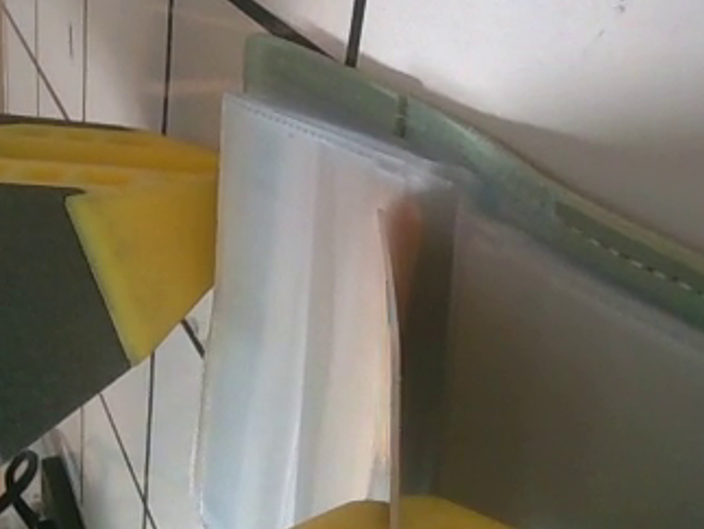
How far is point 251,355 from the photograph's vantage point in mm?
163

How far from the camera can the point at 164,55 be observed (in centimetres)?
24.2

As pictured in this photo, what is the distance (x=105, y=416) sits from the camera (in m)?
0.371

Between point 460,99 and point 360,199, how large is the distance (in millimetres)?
22

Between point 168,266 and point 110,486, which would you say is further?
point 110,486

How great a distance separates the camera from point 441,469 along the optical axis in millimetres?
129

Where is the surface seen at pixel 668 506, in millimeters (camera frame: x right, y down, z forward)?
(35, 26, 94)

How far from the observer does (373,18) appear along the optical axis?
0.141 meters

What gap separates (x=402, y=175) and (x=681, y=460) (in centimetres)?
5.4

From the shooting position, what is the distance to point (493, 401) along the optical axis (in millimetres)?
118

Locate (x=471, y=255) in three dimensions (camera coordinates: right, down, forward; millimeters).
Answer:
(17, -1, 118)

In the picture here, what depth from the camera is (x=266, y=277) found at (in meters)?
0.155

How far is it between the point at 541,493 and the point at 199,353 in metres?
0.150

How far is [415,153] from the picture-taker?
13.1 cm

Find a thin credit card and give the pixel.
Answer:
[395, 349]

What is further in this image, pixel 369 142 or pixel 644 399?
pixel 369 142

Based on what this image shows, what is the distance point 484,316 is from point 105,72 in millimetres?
226

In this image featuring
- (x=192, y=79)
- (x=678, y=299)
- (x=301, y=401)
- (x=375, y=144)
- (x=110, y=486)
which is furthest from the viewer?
(x=110, y=486)
